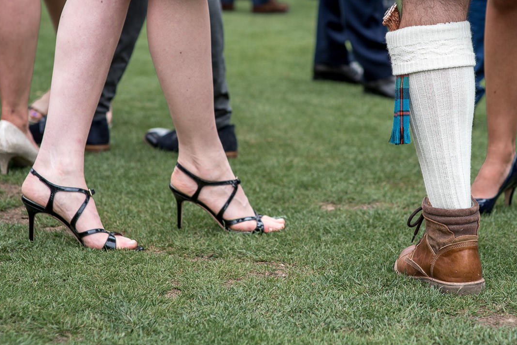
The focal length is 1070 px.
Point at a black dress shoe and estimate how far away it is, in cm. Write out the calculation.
Location: (173, 140)
Edges: (144, 137), (236, 141)
Apparent size = √((236 − 144)² + (141 − 137)²) = 92 px
True size ≈ 20.2 cm
Depth = focal length × true size ÷ apparent size = 1070 × 20.2 ÷ 92 = 234.9 cm
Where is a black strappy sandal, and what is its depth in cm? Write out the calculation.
Location: (70, 226)
Edges: (20, 197), (142, 249)
Apparent size = √((142 − 20)² + (249 − 197)²) = 133 px
True size ≈ 20.8 cm
Depth = focal length × true size ÷ apparent size = 1070 × 20.8 ÷ 133 = 167.3 cm
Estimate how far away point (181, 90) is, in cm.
174.7
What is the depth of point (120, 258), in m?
1.646
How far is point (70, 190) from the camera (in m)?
1.685
